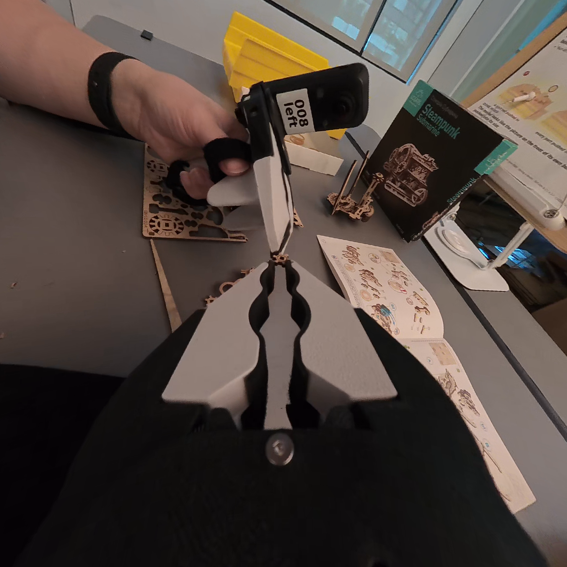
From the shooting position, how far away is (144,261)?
206 mm

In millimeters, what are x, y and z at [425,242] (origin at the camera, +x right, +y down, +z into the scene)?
(266, -76, 445)

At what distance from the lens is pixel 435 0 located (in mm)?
2277

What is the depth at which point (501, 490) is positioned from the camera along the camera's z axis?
206 millimetres

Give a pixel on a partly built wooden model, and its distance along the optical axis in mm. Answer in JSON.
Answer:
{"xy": [350, 202], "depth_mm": 381}

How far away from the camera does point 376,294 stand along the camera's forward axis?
27.6 cm

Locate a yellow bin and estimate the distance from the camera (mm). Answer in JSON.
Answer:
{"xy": [270, 58], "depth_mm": 432}

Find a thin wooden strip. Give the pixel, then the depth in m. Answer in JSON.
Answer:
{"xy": [165, 288], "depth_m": 0.196}

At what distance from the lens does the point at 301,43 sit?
222.2 centimetres

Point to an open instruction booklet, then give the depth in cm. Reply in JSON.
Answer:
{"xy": [383, 300], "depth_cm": 27.3}

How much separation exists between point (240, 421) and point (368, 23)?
345.8 centimetres

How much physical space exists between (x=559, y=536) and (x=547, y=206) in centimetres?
33.5

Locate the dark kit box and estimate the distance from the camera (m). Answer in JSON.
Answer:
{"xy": [435, 159], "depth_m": 0.361}

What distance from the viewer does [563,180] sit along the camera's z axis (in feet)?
0.985

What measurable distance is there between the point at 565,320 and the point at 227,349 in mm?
2907

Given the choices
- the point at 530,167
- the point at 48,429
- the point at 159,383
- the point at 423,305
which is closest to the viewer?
the point at 159,383

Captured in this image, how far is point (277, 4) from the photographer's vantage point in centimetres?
203.4

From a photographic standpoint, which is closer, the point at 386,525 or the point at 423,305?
the point at 386,525

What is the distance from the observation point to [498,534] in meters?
0.042

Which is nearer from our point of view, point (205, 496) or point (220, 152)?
point (205, 496)

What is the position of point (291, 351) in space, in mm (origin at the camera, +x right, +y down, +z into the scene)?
(7, 60, 209)

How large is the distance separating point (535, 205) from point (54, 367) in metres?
0.508
